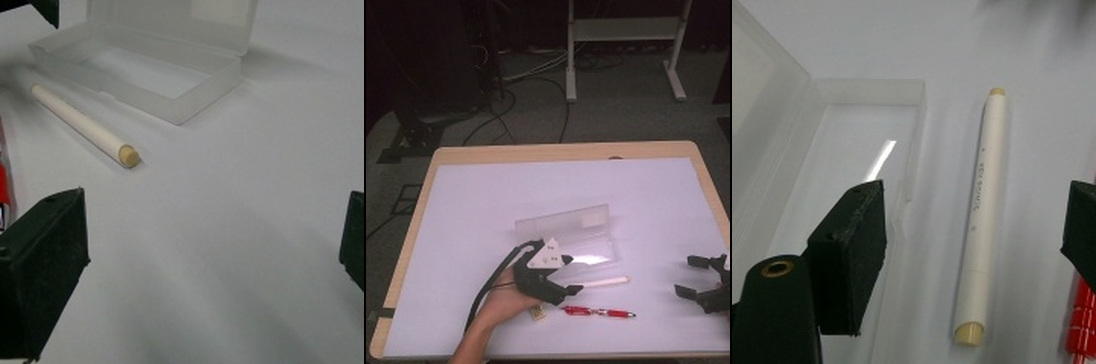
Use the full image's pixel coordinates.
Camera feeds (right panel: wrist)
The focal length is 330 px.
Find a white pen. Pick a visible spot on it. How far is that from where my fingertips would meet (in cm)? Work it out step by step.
Where the fingertips would meet: pixel (975, 203), depth ≈ 11.4 cm
White pen: pixel (980, 220), depth ≈ 15.9 cm
Forward = object depth − fingertip depth = 15.9 − 11.4 = 4.5 cm
Right of the fingertips ≈ 0.6 cm
Down from the fingertips ≈ 1.1 cm
Distance = √(forward² + right² + down²) = √(4.5² + 0.6² + 1.1²) = 4.7 cm
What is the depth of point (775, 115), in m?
0.184
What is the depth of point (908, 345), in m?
0.138
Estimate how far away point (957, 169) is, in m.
0.187
